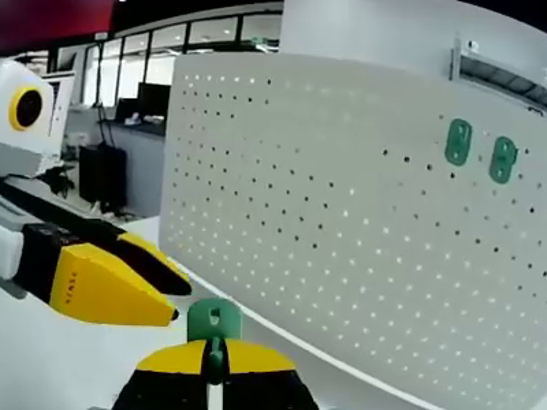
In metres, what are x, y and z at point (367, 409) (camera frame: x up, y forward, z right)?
(-0.255, 0.289, 0.134)

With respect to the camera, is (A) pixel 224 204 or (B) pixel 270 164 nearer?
(B) pixel 270 164

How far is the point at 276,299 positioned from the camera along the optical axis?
1.305 ft

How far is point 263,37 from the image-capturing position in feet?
11.124

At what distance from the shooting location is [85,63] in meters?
4.370

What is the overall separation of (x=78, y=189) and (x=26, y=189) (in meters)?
3.188

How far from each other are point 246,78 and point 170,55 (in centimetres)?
489.2

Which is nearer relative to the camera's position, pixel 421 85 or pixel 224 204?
pixel 421 85

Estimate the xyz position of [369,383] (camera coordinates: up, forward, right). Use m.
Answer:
(-0.241, 0.331, 0.146)

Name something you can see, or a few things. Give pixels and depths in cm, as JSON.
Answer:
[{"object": "small green hook assembly", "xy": [212, 317], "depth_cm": 12.1}, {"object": "white pegboard mounting plate", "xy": [375, 239], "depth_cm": 31.0}]

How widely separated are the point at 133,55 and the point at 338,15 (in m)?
4.260

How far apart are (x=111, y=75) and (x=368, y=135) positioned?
6.171 metres

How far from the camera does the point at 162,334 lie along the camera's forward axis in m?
0.344

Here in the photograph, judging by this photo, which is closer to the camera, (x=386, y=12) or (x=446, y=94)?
(x=446, y=94)

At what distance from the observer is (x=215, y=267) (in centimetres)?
45.1

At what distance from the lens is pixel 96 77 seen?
4.515m

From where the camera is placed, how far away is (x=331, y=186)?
0.329 metres

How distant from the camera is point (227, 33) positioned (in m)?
3.640
